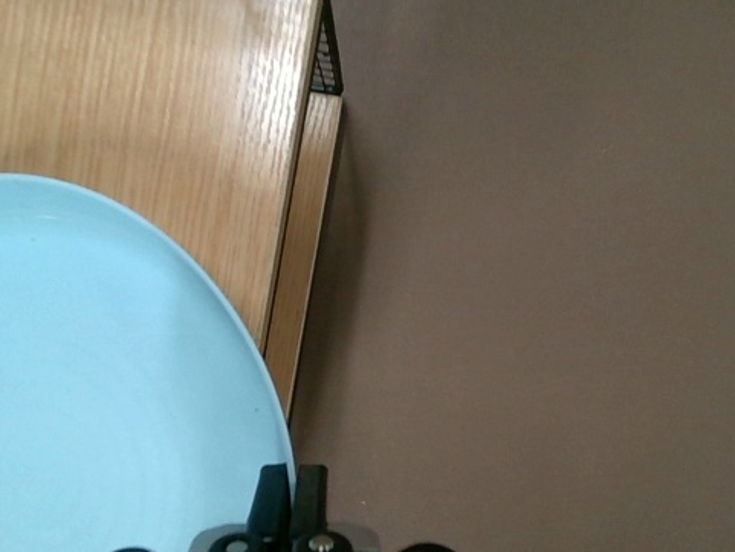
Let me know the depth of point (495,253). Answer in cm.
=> 35.3 cm.
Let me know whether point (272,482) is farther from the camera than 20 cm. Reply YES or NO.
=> NO.
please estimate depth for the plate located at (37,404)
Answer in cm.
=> 17.1 cm.
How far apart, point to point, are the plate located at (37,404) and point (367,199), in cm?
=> 22.2 cm.
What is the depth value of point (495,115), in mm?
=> 351 mm.
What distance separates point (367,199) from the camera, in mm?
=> 351 mm.
